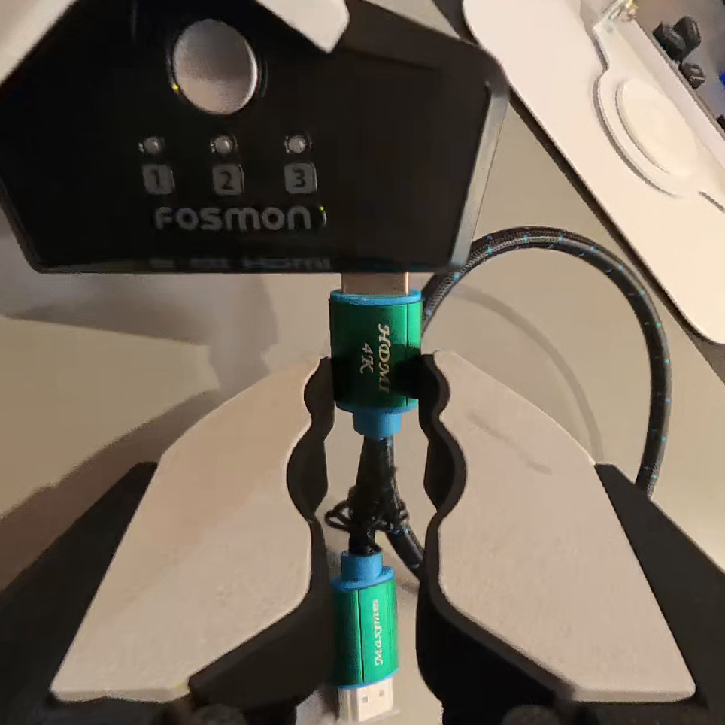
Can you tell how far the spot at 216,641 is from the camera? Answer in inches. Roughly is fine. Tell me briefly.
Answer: From where the picture was taken, the spot at 216,641 is about 3 inches away.
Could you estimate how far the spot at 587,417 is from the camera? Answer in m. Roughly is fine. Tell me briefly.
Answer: From where the picture was taken, the spot at 587,417 is about 0.24 meters away.
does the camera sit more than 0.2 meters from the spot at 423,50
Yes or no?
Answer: no
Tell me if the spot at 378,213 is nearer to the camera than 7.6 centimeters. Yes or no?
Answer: no
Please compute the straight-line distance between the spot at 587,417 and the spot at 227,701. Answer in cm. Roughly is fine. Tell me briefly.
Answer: The real-world distance between the spot at 587,417 and the spot at 227,701 is approximately 21 centimeters.
